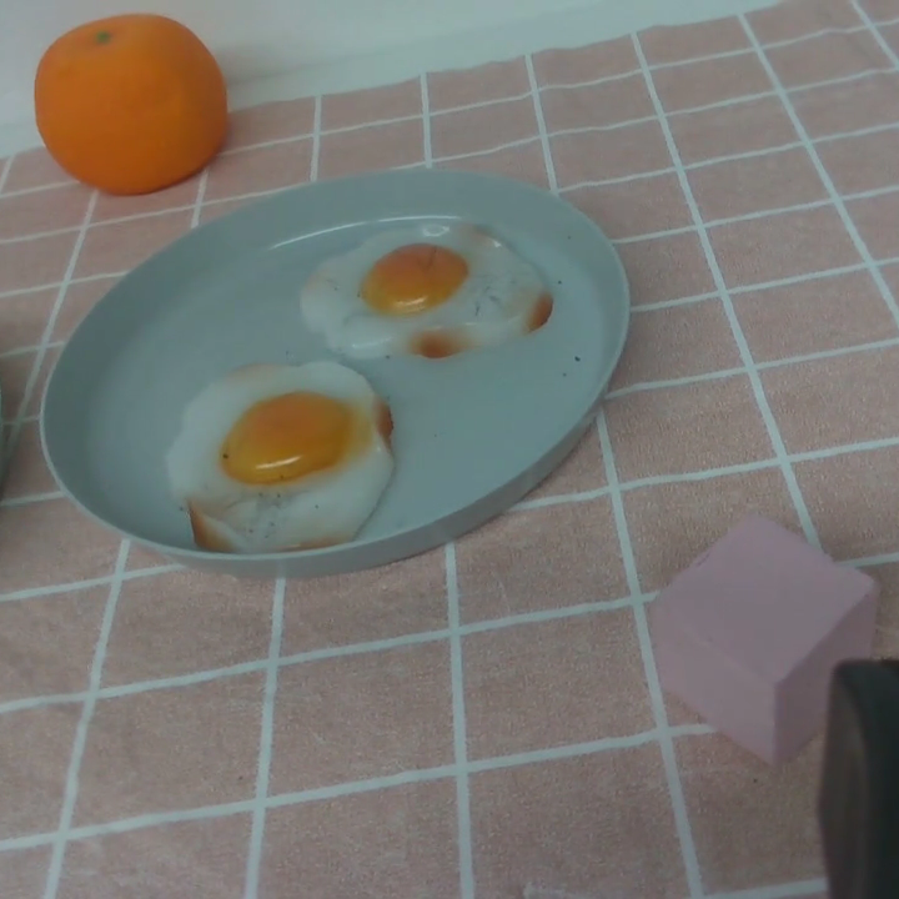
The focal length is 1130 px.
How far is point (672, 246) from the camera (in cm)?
39.3
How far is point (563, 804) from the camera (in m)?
0.25
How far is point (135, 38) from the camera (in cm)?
44.9
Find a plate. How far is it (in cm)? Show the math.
Position in the image: (497, 403)
Edges: (48, 459), (627, 293)
Size in pixels = √((627 − 48)² + (459 − 293)²) = 602 px
Actual size ≈ 18.3 cm
Distance from the camera = focal length × actual size ÷ size in pixels = 1130 × 18.3 ÷ 602 = 34.4 cm
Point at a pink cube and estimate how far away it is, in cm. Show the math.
Position in the image: (763, 616)
Edges: (703, 717), (813, 547)
Size in pixels = √((813 − 703)² + (717 − 547)²) = 202 px
Actual size ≈ 4.5 cm
Distance from the camera = focal length × actual size ÷ size in pixels = 1130 × 4.5 ÷ 202 = 25.2 cm
